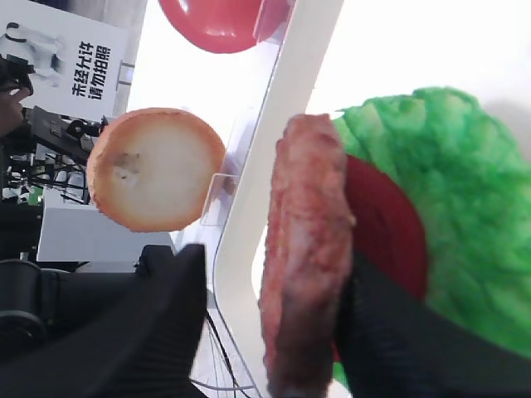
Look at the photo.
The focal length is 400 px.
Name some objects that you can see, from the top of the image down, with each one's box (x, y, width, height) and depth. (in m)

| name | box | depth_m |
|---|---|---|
| white paper sign | [0, 0, 127, 121] | 2.604 |
| red plate | [159, 0, 130, 53] | 0.242 |
| green lettuce leaf | [334, 88, 197, 269] | 0.126 |
| bread bun | [87, 108, 138, 124] | 0.278 |

